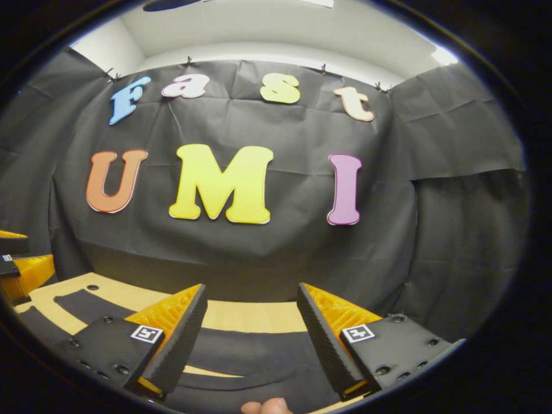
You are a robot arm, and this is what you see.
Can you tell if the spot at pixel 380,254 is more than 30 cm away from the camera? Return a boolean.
true
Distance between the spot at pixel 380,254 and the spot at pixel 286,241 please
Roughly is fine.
48 cm
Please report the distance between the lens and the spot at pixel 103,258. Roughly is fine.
50 cm
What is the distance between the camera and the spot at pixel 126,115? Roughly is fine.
54 cm
